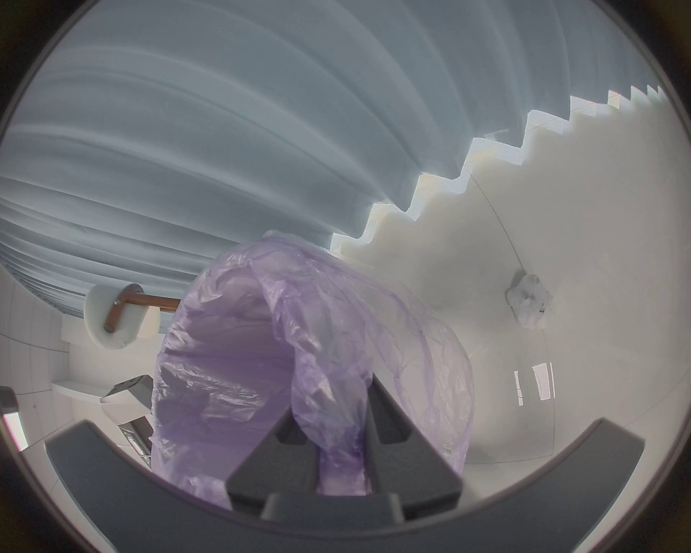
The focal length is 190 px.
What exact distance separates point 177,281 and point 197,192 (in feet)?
2.021

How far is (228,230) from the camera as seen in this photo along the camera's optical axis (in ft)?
1.628

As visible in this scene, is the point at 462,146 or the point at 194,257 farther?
the point at 194,257

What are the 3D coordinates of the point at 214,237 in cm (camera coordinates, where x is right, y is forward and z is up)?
(-47.6, 58.9, 14.7)

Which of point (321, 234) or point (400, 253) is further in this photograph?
point (321, 234)

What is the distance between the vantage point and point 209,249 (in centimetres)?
60.9

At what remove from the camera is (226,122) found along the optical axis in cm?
28.7

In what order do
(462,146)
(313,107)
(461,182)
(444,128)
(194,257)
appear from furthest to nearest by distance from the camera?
(194,257) > (461,182) > (462,146) > (444,128) > (313,107)

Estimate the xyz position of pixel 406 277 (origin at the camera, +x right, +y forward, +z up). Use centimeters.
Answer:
(18.4, 54.6, 0.0)

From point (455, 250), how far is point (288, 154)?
49.6 cm

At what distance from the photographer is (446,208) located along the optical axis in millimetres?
488

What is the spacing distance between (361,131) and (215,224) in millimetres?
460

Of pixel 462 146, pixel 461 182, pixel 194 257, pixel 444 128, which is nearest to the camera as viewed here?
pixel 444 128

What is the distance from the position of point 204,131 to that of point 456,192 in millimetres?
656

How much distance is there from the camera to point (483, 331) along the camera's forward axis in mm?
367

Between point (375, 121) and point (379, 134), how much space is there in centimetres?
3.2

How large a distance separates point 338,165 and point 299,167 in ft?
0.388

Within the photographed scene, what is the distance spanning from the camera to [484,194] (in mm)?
411

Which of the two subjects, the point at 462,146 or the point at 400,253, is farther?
the point at 400,253

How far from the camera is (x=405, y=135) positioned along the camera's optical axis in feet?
1.242

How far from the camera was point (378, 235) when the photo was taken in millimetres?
651

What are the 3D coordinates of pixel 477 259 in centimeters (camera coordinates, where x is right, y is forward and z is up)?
(33.4, 40.9, 4.5)

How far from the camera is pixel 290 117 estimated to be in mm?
271
